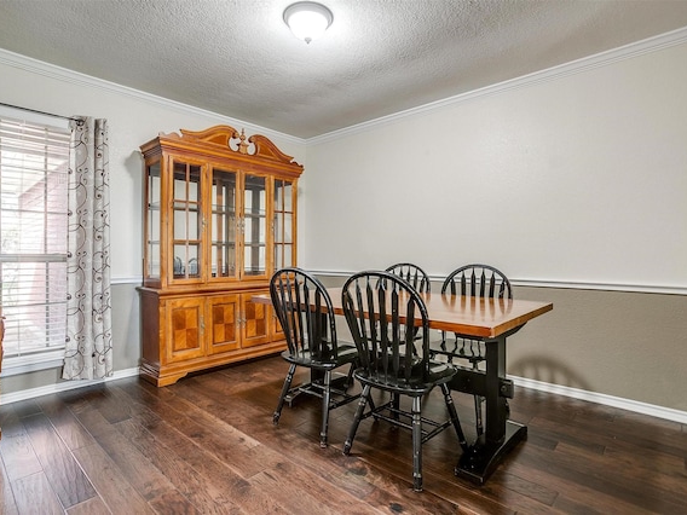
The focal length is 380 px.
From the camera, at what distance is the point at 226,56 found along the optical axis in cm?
266

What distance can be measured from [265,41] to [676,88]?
263cm

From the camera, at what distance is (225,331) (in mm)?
3416

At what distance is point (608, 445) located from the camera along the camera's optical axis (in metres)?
2.12

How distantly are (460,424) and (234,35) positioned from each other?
2.69 metres

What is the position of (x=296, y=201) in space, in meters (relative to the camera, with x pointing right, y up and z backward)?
(-0.51, 0.61, -4.16)

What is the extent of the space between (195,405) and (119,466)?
760mm

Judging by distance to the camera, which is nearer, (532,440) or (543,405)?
(532,440)

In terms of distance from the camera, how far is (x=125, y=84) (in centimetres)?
309

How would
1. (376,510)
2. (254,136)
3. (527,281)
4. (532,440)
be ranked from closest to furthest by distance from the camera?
(376,510) < (532,440) < (527,281) < (254,136)

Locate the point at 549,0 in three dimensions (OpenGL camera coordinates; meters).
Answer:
(1.13, 1.41, -2.14)

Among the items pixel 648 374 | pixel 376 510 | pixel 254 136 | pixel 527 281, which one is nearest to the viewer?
pixel 376 510

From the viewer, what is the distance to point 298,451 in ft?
6.65

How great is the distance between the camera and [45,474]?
177 centimetres

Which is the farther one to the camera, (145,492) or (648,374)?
(648,374)

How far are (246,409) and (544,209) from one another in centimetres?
262

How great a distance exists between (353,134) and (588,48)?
2.19 metres

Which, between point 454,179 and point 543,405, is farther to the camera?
point 454,179

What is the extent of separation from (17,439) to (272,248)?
2361 mm

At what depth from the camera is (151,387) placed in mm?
2940

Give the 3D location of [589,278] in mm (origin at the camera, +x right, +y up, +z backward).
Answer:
(1754, -151, -2789)

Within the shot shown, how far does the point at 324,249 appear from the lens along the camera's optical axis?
14.8 feet

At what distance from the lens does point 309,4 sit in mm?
2082
